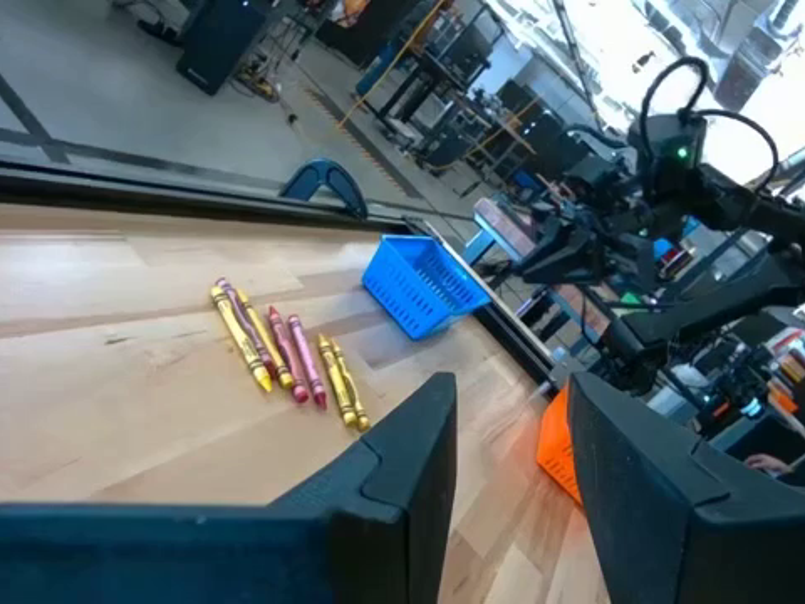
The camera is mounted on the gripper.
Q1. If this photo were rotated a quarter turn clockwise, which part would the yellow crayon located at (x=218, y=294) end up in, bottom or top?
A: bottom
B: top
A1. B

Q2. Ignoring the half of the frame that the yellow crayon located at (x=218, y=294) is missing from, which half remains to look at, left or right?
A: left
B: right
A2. A

